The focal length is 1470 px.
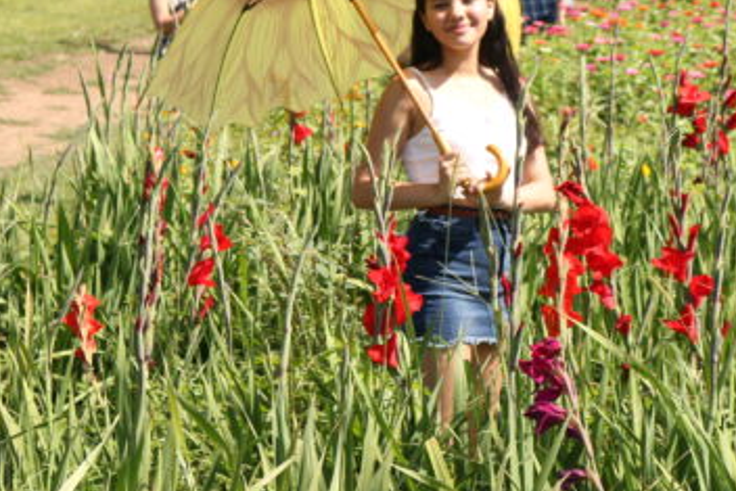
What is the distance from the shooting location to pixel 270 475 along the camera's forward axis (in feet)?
7.50

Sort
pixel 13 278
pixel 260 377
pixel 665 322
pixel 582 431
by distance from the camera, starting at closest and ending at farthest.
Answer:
pixel 582 431, pixel 665 322, pixel 260 377, pixel 13 278

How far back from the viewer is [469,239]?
12.1 feet

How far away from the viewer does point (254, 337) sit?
3.98 metres

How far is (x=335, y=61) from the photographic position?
429cm

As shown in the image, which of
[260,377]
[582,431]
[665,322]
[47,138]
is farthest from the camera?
[47,138]

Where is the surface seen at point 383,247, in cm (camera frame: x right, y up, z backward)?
(3, 0, -269)

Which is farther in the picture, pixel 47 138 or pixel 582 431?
pixel 47 138

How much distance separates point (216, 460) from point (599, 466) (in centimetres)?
75

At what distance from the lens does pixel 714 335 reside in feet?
8.46

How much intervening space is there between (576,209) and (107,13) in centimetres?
1544

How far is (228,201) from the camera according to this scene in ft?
14.8

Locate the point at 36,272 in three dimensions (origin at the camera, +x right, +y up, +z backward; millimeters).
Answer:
(-902, -73, -4113)

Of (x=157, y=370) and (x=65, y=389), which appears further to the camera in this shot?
(x=157, y=370)

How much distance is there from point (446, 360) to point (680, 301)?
579mm

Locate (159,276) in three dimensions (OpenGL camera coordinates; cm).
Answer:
(-37, -6, -270)

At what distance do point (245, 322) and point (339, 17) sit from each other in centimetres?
93

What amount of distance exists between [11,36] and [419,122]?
12191 mm

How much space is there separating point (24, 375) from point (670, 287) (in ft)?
4.72

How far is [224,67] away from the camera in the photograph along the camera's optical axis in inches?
165

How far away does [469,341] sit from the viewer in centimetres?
360

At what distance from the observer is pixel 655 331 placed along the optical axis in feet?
10.8

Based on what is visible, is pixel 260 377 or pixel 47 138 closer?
pixel 260 377
